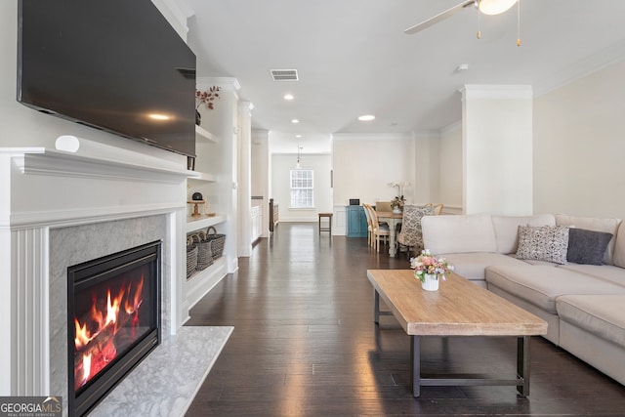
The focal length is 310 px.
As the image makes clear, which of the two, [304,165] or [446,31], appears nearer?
[446,31]

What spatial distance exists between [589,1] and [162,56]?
10.9 ft

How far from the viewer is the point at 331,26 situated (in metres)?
2.81

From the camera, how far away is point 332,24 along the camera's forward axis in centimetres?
278

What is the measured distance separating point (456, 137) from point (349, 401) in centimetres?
655

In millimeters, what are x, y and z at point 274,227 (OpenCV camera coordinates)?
(-1255, 619, 10227)

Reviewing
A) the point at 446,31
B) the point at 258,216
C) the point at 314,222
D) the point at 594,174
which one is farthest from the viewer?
the point at 314,222

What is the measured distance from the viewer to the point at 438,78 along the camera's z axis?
13.4 feet

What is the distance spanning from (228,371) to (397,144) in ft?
23.7

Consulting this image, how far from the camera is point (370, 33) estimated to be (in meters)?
2.93

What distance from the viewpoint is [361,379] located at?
6.07ft

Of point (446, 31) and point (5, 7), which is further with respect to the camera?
point (446, 31)

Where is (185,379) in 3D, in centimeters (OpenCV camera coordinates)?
(-76, 101, 182)

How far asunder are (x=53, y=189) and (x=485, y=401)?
2309mm

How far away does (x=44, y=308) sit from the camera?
47.4 inches

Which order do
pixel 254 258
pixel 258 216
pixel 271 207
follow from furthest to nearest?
1. pixel 271 207
2. pixel 258 216
3. pixel 254 258

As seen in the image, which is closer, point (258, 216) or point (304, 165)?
point (258, 216)

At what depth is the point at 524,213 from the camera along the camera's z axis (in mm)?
4551

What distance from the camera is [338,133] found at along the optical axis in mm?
7895

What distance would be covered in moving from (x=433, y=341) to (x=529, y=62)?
3.44m

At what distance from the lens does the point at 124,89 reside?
1645 mm

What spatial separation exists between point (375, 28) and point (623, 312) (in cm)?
279

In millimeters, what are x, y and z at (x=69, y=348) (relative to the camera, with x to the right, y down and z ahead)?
(-1099, 632, 1388)
